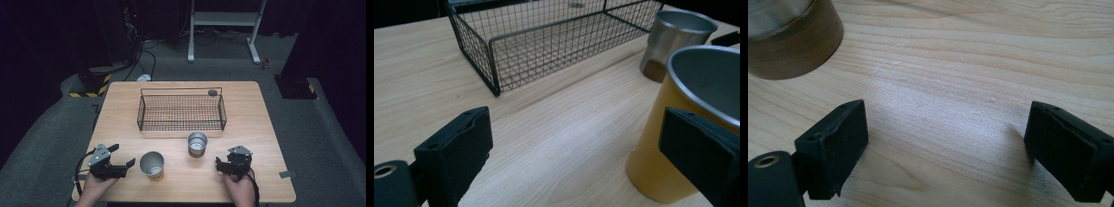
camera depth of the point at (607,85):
28.1 cm
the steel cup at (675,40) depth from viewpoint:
24.3 cm
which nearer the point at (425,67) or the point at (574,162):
the point at (574,162)
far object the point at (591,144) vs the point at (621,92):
the point at (621,92)
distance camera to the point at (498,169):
18.2 cm
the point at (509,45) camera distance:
34.7 cm
